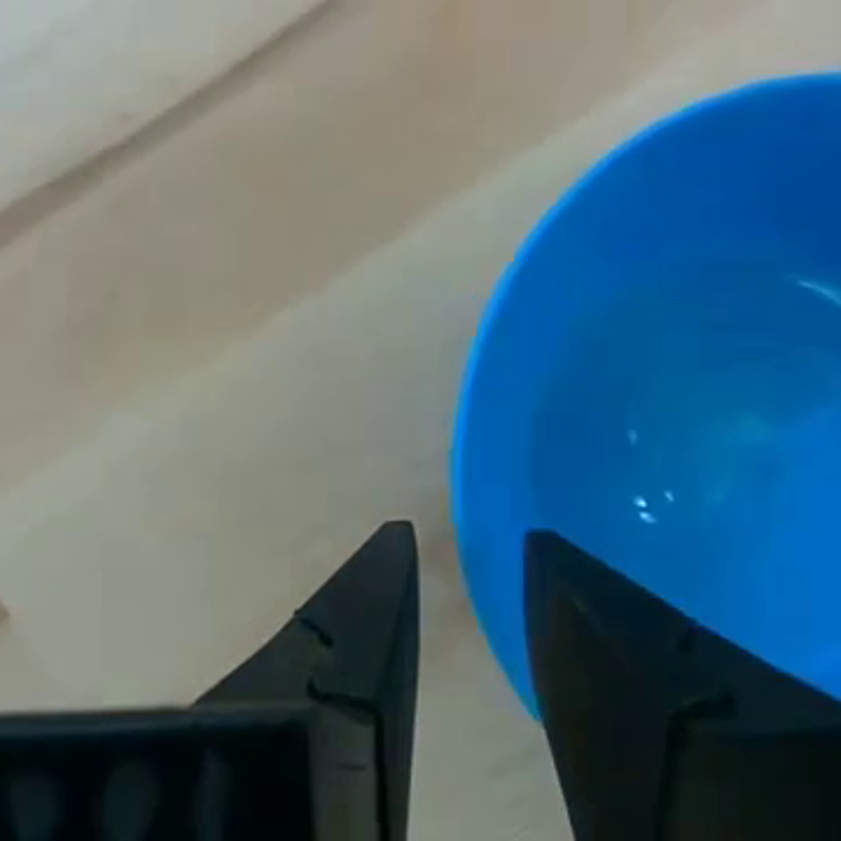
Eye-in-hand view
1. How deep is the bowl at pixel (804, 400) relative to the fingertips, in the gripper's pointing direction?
~5.4cm
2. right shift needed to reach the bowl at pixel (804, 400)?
yes
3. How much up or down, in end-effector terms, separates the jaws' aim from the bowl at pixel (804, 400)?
up by 0.7cm
